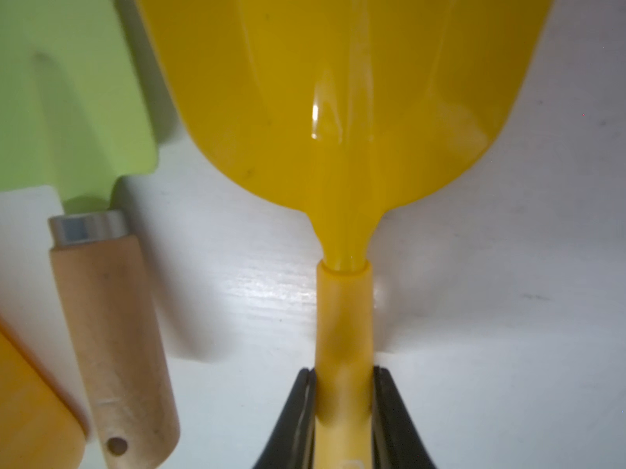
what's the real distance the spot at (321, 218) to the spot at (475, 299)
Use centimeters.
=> 5.9
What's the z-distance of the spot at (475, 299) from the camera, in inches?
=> 3.3
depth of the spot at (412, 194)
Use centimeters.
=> 7.0
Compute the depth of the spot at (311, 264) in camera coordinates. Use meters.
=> 0.092
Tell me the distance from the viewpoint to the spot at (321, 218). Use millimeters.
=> 74
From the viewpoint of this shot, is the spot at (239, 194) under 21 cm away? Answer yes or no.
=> Yes
